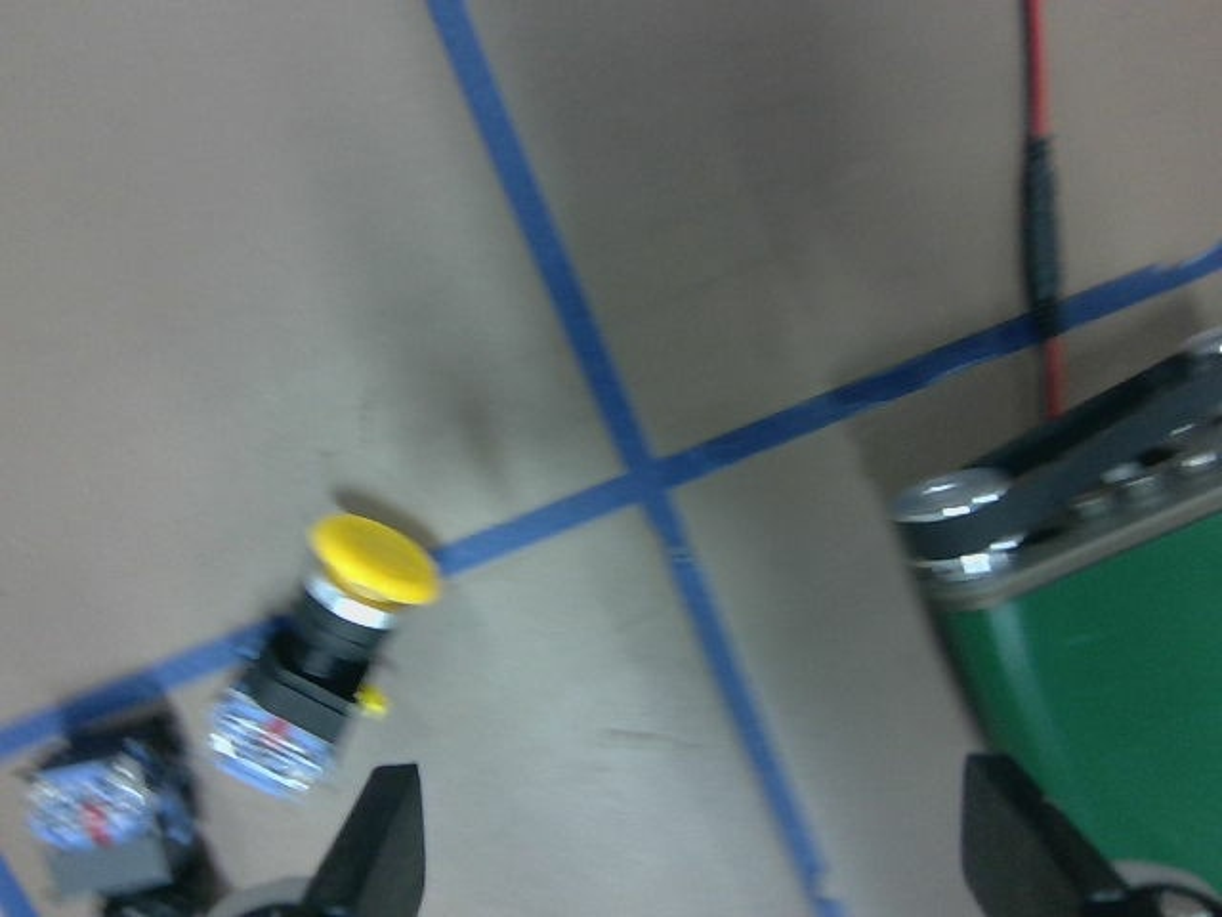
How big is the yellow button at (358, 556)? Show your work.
True span ≈ 4.0 cm
Endpoints: (312, 537), (438, 591)
Apparent span = √((438 − 312)² + (591 − 537)²) = 137 px
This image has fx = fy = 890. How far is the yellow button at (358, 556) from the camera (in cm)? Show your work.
Distance from the camera = focal length × true span / apparent span = 890 × 4.0 / 137 = 26.0 cm
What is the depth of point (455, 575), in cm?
27.8
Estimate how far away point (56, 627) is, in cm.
27.1
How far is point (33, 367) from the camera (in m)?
0.26
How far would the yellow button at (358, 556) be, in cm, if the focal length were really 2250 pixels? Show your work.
Distance from the camera = focal length × true span / apparent span = 2250 × 4.0 / 137 = 65.7 cm
